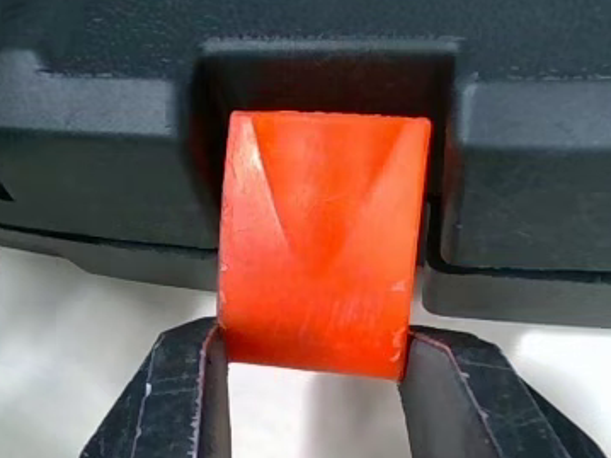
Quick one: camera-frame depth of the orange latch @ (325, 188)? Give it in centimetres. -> Approximately 9.4 centimetres.
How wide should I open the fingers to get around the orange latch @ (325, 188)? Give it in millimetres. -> That'd be about 28 millimetres.
